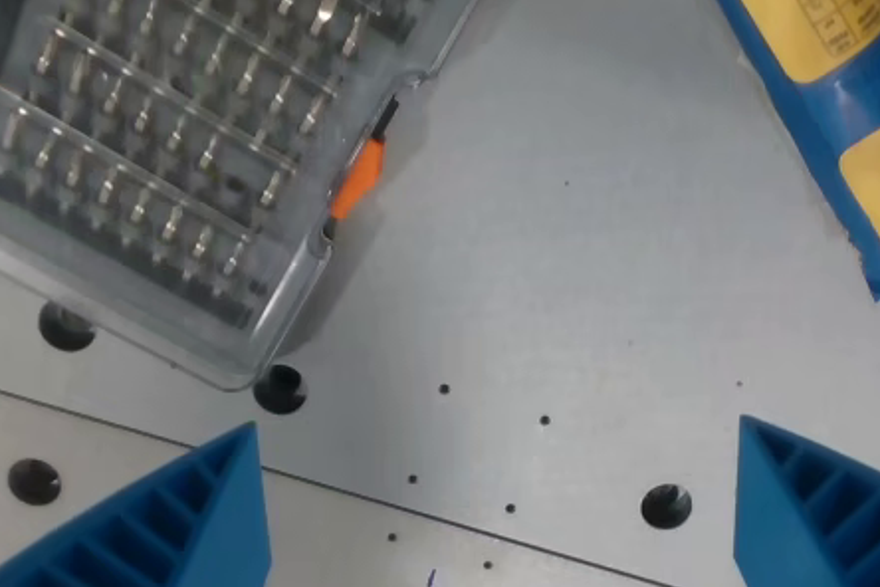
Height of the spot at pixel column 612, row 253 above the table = 0 inches
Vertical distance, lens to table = 15 inches
